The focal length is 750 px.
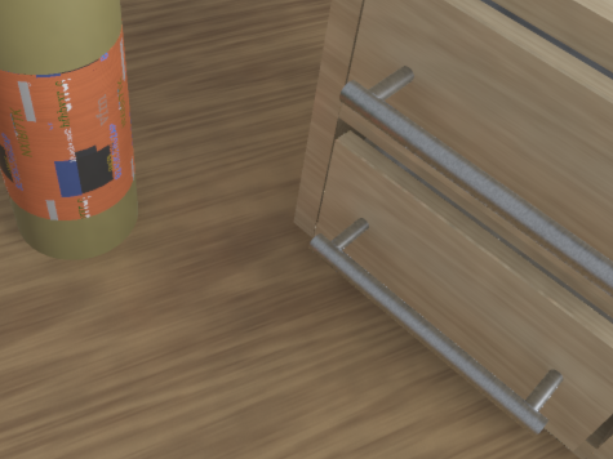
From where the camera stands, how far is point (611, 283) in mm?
273

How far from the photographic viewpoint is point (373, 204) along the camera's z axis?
0.408 meters

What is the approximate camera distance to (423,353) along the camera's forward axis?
452mm

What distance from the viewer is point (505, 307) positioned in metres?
0.377

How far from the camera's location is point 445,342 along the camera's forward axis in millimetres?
377

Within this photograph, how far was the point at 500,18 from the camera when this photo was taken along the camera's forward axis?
0.295 metres

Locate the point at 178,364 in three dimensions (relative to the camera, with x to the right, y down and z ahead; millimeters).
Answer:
(-73, 77, 428)

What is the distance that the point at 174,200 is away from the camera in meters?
0.500

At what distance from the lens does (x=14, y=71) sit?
1.123 ft

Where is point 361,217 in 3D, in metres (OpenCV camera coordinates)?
(0.031, -0.007, 0.422)

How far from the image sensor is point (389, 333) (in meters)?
0.457

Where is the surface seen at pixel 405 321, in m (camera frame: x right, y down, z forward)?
(0.051, 0.047, 0.384)
